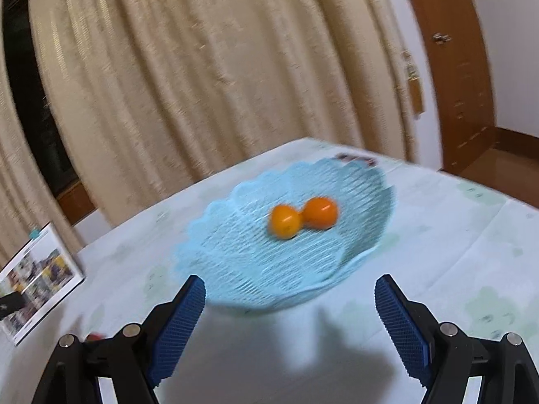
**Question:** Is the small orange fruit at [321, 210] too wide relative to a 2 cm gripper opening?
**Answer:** yes

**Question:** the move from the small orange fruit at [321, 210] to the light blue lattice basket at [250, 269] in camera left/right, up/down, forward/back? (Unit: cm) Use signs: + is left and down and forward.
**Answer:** 7.5, 6.3, 0.3

